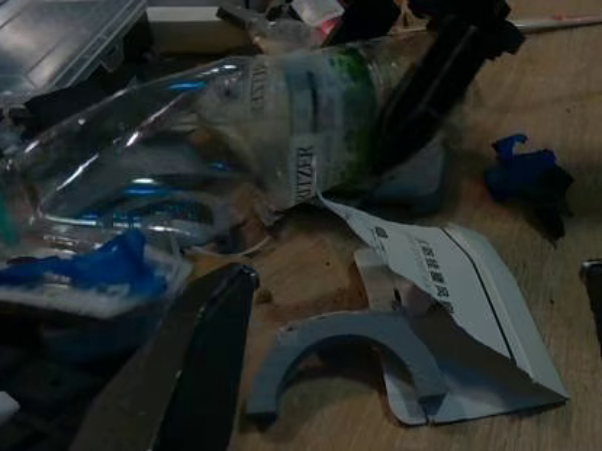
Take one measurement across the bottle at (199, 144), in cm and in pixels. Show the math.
Physical size ≈ 6.6 cm
Endpoints: (178, 76), (225, 228)
Size in pixels = √((225 − 178)² + (228 − 76)²) = 159 px
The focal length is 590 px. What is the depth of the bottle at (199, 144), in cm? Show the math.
Depth = focal length × physical size ÷ size in pixels = 590 × 6.6 ÷ 159 = 24.5 cm
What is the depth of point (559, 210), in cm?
27.8
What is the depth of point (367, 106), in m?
0.24
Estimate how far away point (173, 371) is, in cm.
7.1
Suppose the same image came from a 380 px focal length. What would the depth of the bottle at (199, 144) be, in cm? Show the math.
Depth = focal length × physical size ÷ size in pixels = 380 × 6.6 ÷ 159 = 15.8 cm
